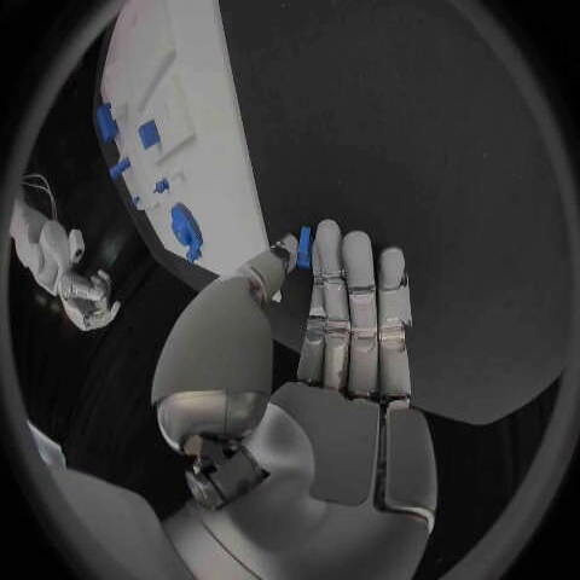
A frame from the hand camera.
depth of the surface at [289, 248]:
122 mm
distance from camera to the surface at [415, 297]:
116 mm
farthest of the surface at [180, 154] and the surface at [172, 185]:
the surface at [172, 185]
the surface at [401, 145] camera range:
64 mm
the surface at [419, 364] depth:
159 mm
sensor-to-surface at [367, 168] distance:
81 mm
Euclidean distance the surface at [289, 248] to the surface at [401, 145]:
92 mm
